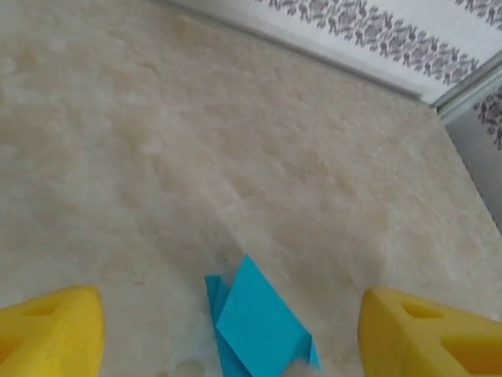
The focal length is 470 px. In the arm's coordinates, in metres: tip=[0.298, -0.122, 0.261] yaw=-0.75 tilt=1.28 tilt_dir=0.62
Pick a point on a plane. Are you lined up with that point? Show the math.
Plane: at (259, 332)
Where the gripper would land, going straight down: below the picture
Gap right in the picture ≈ 0.179 m
Gap up in the picture ≈ 0.109 m
Picture right, in the arm's axes = (cos(yaw), sin(yaw)) = (cos(-0.75), sin(-0.75)) = (0.732, -0.682)
Picture up, in the arm's axes = (-sin(yaw), cos(yaw)) = (0.682, 0.732)
Move = gap right · picture right + gap up · picture up = 0.179 · (0.732, -0.682) + 0.109 · (0.682, 0.732) = (0.205, -0.042) m
New position = tip + move = (0.298, -0.122) + (0.205, -0.042) = (0.503, -0.164) m
Length of the move = √(0.205² + (-0.042)²) = 0.209 m
Lined up (within 0.02 m)? 0.209 ≥ 0.02, so no
